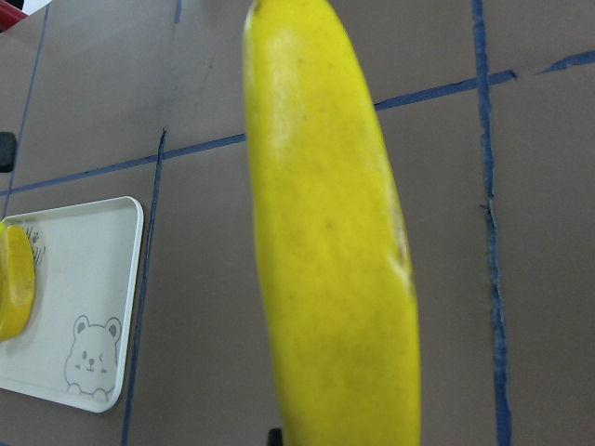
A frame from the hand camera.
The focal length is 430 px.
Prompt: is the spot at pixel (x=447, y=157) closer than 9 inches to the camera
Response: nope

Prompt: If I drew a straight line from the spot at pixel (x=134, y=136) to the spot at pixel (x=160, y=268), how long would it be?
Response: approx. 8 inches

Prompt: Less than 40 inches from the camera: is that where the spot at pixel (x=134, y=136) is?
Response: yep

Prompt: How far away does the spot at pixel (x=376, y=30) sit from the point where this was shot?
Response: approx. 17 inches

Prompt: Give the depth of the spot at pixel (x=483, y=109) relative to the camera.
Response: approx. 14 inches

Prompt: am i right that the spot at pixel (x=438, y=215) is further from camera than the spot at pixel (x=160, y=268)
Response: nope

Prompt: Estimate, in the real 3D scene, the distance from the spot at pixel (x=483, y=109) to the spot at pixel (x=438, y=215).
Response: approx. 4 inches

Prompt: what's the real distance the spot at pixel (x=447, y=157) to the spot at pixel (x=376, y=30)
Response: approx. 6 inches

